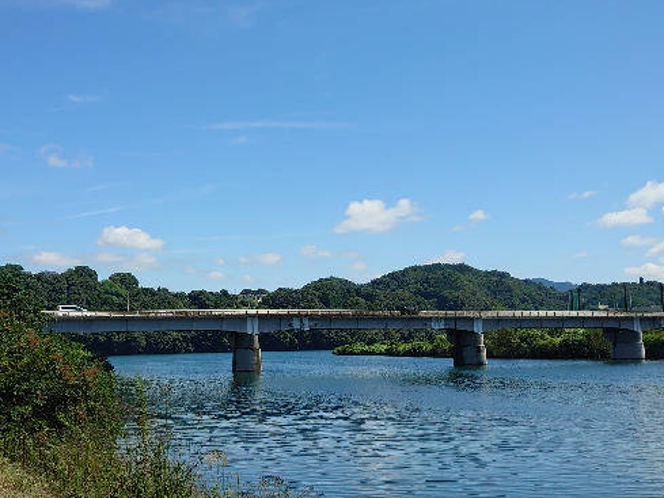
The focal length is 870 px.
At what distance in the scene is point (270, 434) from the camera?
4393 cm

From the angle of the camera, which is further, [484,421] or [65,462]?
[484,421]

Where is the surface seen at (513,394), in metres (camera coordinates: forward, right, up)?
(70.94, 14.63, -11.73)

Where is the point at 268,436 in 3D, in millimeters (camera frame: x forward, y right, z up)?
(43299, -3209, -9381)

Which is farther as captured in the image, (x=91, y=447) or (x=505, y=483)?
(x=505, y=483)

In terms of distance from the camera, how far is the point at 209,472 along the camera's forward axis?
95.4 feet

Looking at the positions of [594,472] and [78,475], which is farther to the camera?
[594,472]

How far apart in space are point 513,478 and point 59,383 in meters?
15.8

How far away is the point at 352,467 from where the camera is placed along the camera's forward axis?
108 ft

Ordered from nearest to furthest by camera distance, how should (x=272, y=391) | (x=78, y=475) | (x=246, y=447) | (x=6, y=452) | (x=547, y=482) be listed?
(x=78, y=475)
(x=6, y=452)
(x=547, y=482)
(x=246, y=447)
(x=272, y=391)

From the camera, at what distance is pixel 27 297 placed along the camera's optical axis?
241ft

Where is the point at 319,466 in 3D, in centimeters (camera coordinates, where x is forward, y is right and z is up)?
(3328, -48, -833)

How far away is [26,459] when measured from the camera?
24066mm

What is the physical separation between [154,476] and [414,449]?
21.0 m

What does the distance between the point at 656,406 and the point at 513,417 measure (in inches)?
469

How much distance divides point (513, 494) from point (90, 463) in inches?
525

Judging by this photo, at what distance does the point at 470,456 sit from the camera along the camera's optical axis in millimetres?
35823

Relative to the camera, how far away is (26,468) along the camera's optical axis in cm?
2272

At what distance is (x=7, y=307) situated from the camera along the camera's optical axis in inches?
2557

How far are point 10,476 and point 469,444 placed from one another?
974 inches

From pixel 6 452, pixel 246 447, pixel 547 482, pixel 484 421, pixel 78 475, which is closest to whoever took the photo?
pixel 78 475

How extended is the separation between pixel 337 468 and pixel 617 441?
48.2 ft

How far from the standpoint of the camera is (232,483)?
2781 cm
